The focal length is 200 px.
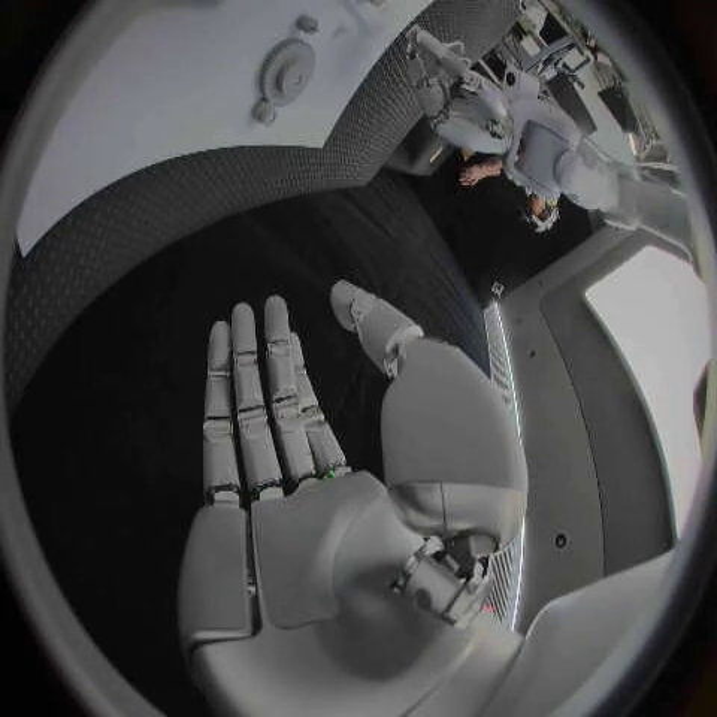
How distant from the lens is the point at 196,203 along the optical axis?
0.165 meters

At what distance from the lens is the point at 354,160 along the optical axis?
1.367 ft

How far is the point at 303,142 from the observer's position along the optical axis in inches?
9.19

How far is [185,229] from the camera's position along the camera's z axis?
17.6 cm

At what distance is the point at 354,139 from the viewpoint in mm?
331

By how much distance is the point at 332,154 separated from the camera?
0.327 meters

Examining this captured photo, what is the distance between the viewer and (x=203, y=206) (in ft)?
0.587

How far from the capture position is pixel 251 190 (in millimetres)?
235

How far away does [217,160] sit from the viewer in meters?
0.147
